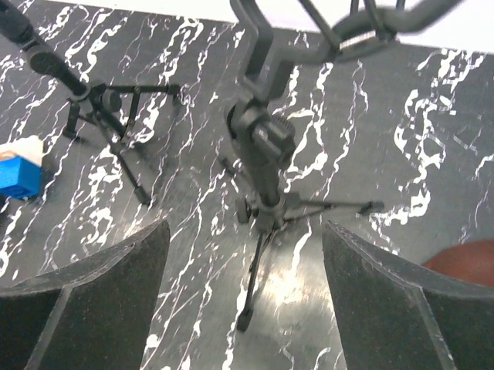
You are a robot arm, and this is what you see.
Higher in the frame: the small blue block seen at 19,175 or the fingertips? the small blue block seen at 19,175
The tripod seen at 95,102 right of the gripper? no
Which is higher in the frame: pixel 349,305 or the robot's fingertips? the robot's fingertips
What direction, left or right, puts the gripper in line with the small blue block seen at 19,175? left
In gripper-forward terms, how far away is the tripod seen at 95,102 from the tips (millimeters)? 174 mm
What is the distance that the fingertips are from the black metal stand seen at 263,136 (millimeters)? 47 mm
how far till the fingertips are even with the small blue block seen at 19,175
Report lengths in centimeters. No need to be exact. 16 cm
